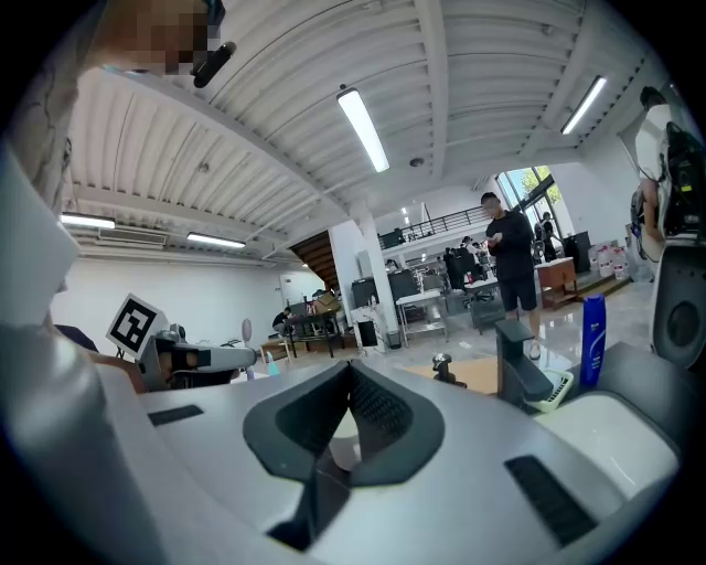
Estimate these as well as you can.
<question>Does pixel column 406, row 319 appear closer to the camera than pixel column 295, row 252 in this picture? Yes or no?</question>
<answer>Yes.</answer>
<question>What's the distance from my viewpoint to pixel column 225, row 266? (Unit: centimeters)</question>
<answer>~388 cm.</answer>
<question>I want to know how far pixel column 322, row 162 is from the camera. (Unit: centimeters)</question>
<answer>~201 cm.</answer>
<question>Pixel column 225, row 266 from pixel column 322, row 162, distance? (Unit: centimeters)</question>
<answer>~381 cm.</answer>
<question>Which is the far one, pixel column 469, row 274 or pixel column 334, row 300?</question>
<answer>Pixel column 334, row 300.</answer>
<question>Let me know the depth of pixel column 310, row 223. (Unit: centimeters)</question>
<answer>~353 cm.</answer>
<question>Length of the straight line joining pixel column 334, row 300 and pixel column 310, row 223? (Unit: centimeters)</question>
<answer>~182 cm.</answer>
